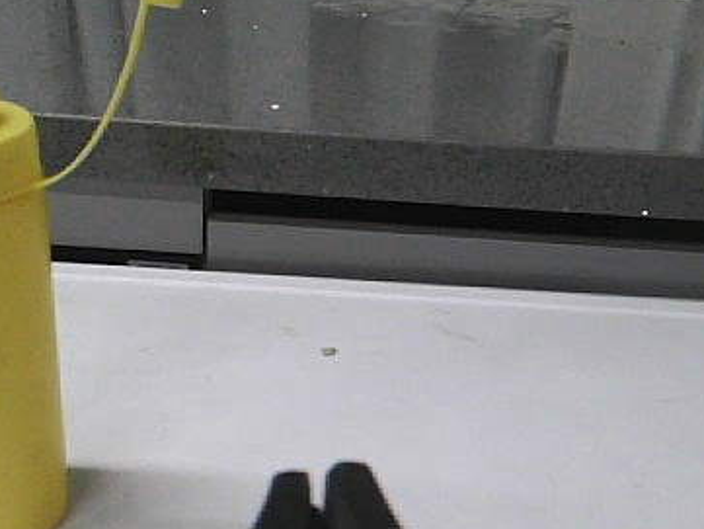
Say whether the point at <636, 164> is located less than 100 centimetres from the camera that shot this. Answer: yes
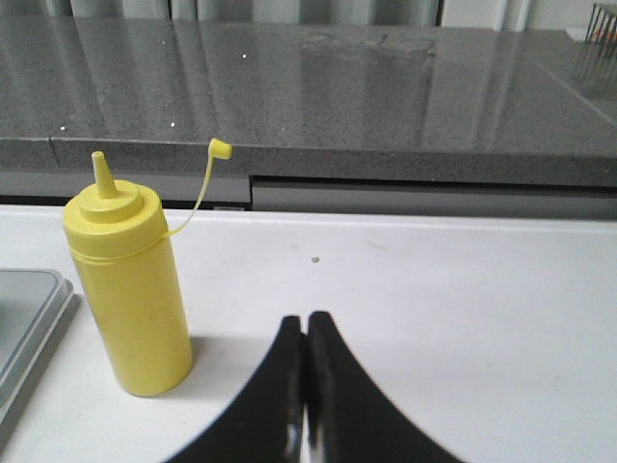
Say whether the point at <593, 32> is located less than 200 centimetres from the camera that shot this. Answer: yes
